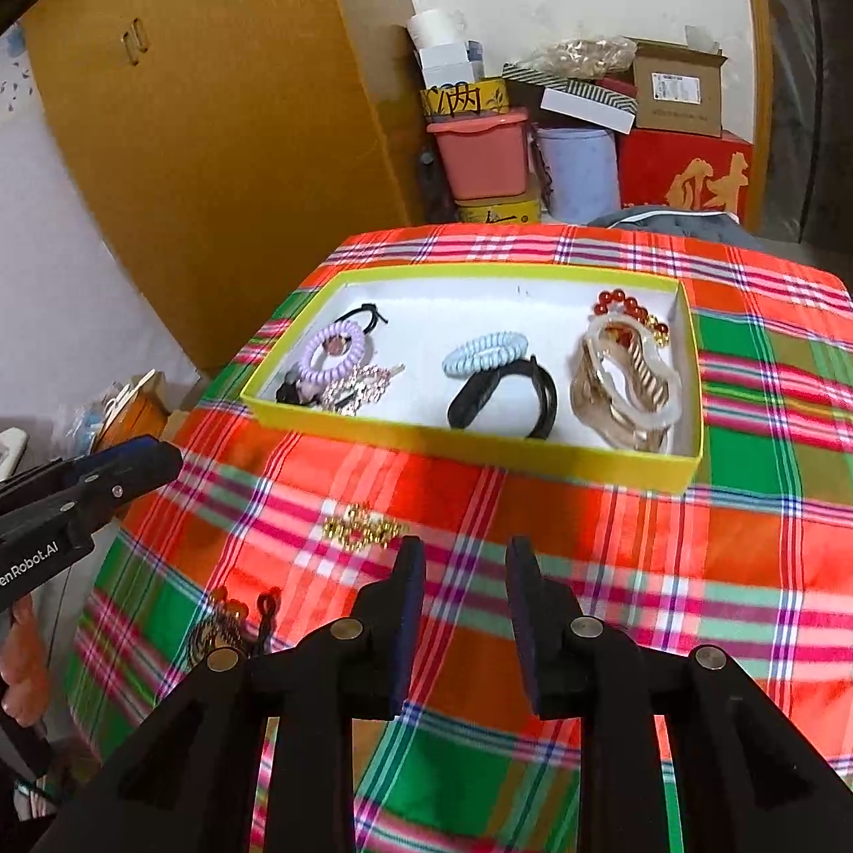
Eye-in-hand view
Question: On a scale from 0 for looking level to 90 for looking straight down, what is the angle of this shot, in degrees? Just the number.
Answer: 49

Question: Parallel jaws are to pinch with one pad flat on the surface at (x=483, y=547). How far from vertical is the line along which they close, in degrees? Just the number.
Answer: 0

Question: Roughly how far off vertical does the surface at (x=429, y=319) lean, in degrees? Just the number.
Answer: 90

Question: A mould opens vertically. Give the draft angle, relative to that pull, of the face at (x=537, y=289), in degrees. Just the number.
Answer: 13

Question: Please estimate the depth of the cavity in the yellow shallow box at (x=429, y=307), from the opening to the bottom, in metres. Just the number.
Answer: 0.029

